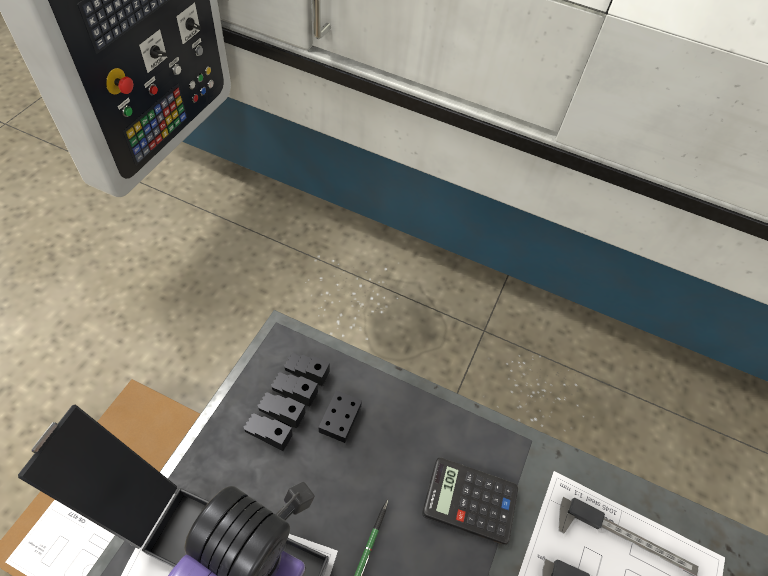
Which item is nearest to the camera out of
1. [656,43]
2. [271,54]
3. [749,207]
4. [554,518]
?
[554,518]

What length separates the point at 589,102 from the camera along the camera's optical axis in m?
1.55

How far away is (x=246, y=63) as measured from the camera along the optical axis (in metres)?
1.99

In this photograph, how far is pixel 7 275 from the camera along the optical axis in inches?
87.50

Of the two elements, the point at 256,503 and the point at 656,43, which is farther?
the point at 656,43

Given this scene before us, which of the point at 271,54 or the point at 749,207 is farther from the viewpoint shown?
the point at 271,54

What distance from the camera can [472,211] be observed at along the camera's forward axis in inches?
81.69

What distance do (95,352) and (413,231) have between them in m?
1.26

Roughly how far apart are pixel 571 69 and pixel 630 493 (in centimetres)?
107.5

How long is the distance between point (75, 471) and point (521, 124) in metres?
1.46

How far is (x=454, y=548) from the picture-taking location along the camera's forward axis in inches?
36.35

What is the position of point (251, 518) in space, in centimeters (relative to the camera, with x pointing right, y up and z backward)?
(-12.2, -21.2, -53.2)

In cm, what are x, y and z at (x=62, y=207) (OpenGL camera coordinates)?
(-135.1, 33.8, -243.1)

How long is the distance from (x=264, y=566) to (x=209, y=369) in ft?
5.34

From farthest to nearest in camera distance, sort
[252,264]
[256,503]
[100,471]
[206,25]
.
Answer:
[252,264] → [206,25] → [100,471] → [256,503]

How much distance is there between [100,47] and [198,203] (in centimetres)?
110.8

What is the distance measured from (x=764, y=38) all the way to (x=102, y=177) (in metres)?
1.70

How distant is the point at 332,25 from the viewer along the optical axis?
1750 mm

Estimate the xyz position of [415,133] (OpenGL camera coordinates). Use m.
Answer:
(0.103, 0.506, -1.894)

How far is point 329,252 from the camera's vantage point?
2403 mm

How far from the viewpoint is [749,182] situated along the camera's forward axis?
60.00 inches

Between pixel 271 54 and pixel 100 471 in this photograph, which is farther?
pixel 271 54

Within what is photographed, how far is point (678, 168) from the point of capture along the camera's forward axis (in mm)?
1582
